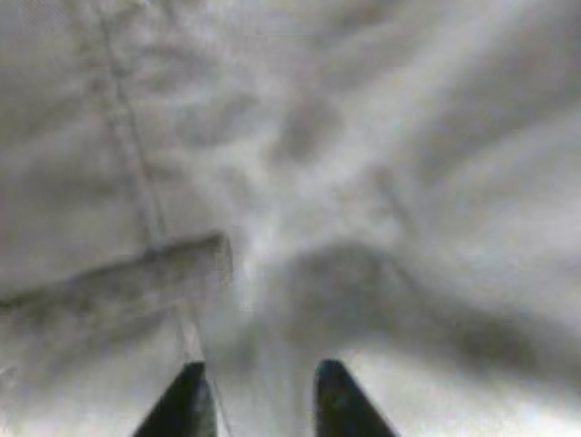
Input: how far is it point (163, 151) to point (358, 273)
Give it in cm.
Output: 5.1
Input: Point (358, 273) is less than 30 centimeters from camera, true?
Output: yep
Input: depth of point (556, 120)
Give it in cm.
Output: 13.3
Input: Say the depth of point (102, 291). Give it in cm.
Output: 14.1
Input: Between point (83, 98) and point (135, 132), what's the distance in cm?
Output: 1.2
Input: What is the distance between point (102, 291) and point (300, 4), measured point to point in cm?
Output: 7.5
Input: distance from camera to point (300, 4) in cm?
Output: 12.0
